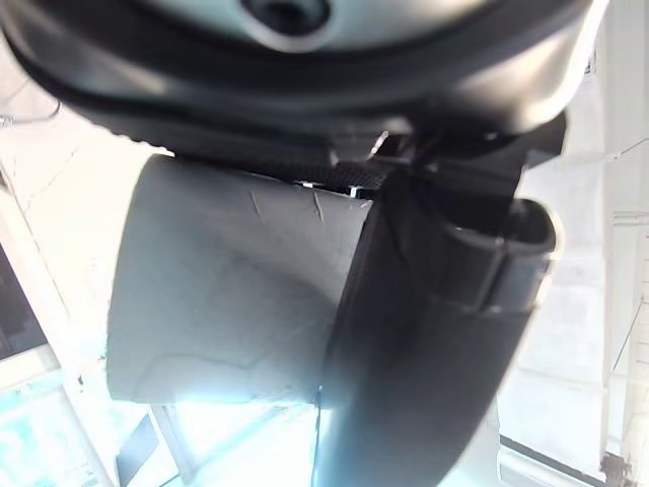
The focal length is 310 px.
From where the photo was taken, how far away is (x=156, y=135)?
0.064 metres

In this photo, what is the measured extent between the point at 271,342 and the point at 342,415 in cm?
2.5

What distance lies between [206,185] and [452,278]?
0.062 m

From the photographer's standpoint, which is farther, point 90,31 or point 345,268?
point 345,268

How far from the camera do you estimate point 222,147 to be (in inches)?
2.62

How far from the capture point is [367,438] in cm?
7.1

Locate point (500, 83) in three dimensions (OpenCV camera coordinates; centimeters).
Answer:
(2.5, -2.6, 4.8)

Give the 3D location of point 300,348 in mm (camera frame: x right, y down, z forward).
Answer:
(-9, 24, 79)

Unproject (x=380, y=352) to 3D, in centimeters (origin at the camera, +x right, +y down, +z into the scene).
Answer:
(0.9, 2.0, 6.4)

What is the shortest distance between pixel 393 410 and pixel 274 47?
0.071m

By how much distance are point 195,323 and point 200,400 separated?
0.021 meters

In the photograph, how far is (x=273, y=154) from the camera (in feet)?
0.222

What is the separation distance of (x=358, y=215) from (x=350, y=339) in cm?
3.5

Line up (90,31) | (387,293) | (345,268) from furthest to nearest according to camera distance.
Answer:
(345,268), (387,293), (90,31)

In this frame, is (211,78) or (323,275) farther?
(323,275)

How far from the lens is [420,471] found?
0.244ft

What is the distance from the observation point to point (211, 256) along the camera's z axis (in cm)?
7.6

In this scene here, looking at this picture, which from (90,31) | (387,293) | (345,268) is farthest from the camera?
(345,268)

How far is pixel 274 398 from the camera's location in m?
0.081

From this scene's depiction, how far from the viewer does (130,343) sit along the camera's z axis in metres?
0.075

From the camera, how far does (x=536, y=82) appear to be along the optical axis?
1.92 inches

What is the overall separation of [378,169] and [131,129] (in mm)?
53
